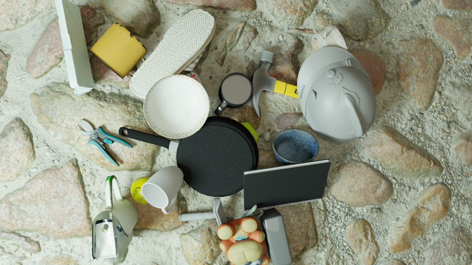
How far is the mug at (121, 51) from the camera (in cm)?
80.6
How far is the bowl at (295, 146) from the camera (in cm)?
85.4
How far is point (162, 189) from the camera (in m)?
0.761
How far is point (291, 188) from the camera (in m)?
0.826
